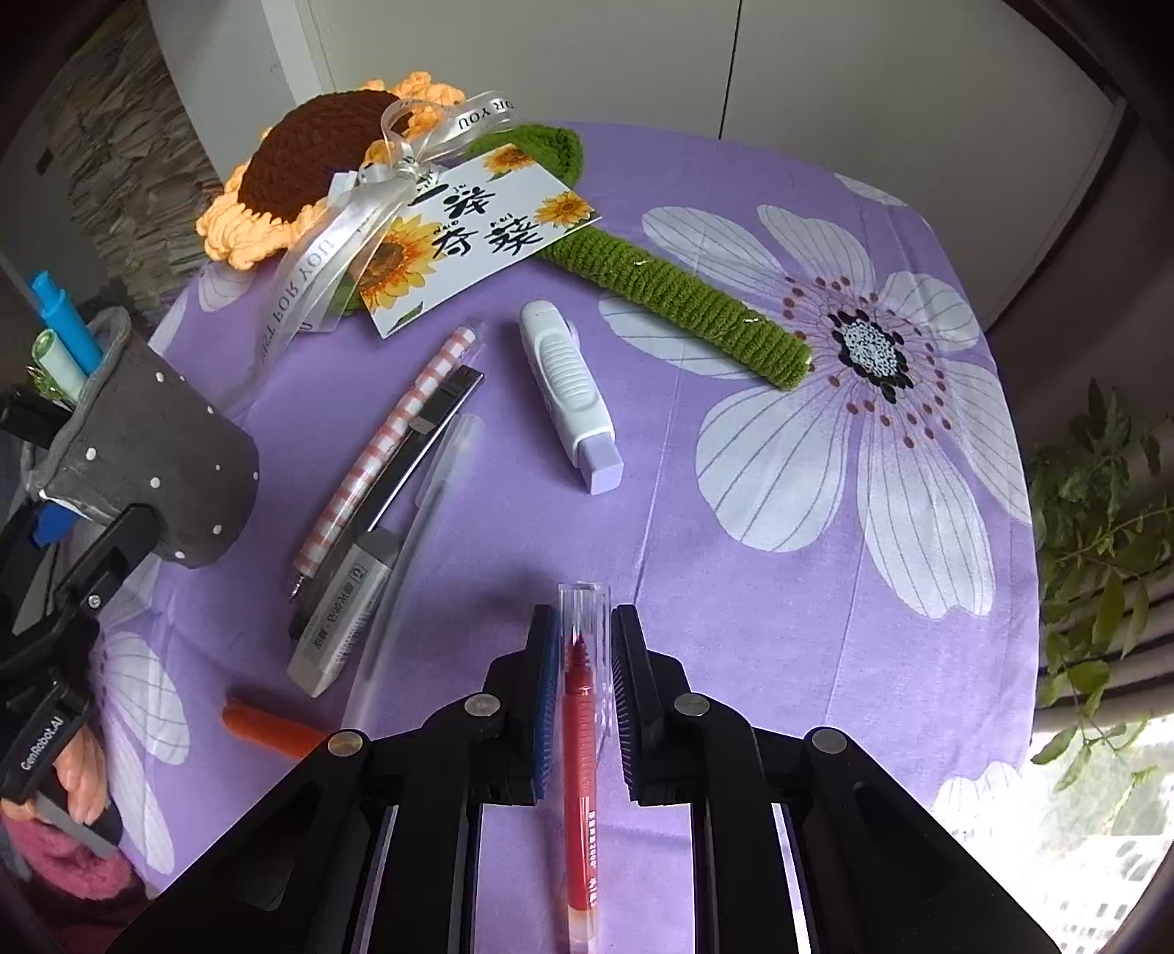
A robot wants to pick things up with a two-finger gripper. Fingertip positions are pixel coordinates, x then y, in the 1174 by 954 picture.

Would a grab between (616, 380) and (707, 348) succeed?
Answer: No

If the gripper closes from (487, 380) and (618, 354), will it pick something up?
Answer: Yes

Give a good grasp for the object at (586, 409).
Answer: [[515, 416], [616, 385]]

